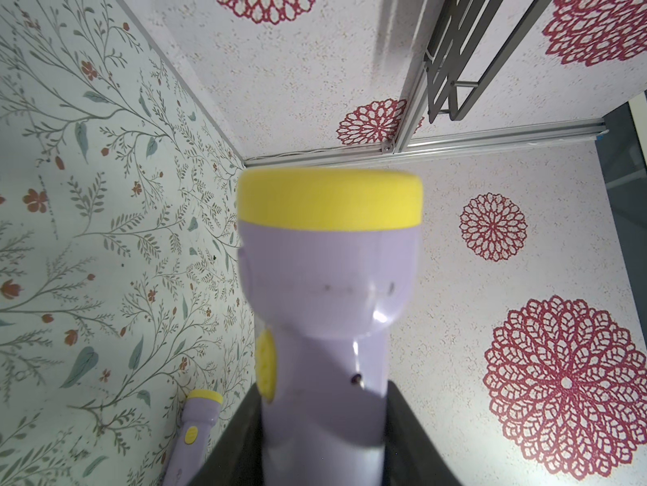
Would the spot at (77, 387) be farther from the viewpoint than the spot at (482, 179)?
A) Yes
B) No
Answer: B)
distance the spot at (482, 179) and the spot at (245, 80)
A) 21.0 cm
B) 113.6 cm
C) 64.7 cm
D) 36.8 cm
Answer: C)
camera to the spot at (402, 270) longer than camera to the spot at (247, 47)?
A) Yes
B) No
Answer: B)
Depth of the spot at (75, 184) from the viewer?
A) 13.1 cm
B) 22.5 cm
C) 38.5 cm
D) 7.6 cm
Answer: B)
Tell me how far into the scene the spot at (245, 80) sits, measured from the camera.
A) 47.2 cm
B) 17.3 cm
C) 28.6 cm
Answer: A)
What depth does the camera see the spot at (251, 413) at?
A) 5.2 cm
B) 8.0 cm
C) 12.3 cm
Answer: B)
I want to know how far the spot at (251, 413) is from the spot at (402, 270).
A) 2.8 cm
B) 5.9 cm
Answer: B)
